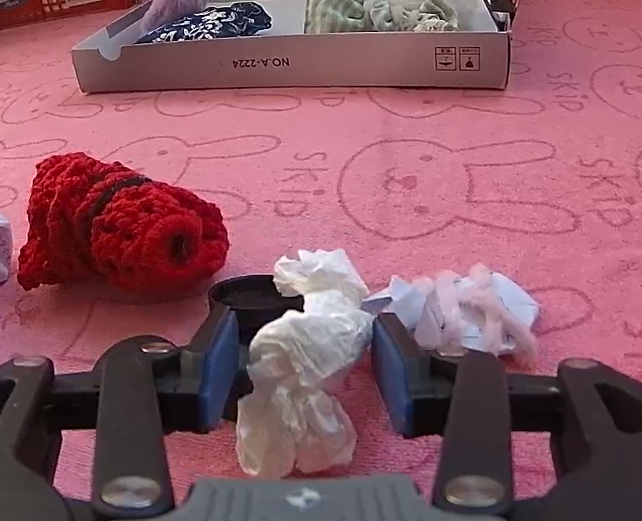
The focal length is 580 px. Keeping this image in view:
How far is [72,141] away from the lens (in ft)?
1.114

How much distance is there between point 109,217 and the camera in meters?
0.194

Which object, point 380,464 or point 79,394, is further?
point 380,464

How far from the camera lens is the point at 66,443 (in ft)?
0.564

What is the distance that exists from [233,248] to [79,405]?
0.154 metres

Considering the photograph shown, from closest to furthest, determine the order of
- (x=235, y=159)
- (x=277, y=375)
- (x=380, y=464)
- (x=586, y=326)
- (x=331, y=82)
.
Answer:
(x=277, y=375), (x=380, y=464), (x=586, y=326), (x=235, y=159), (x=331, y=82)

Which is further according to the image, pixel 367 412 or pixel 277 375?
pixel 367 412

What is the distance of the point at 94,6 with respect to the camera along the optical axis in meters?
0.621

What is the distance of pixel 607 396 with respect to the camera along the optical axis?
0.084 m

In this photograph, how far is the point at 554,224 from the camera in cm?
22.9

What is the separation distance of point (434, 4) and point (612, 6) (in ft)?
0.747

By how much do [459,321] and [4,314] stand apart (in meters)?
0.180

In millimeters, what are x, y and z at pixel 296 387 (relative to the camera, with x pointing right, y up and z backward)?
(-5, -28, -129)

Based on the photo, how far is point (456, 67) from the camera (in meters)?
0.321

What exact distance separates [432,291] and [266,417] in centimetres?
7.4

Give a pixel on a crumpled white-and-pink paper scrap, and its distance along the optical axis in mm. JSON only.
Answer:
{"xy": [469, 315], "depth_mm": 181}

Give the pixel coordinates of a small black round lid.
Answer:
(245, 296)

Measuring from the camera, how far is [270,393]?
130 mm

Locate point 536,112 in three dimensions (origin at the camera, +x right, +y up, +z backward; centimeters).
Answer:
(12.0, 7.9, -30.1)
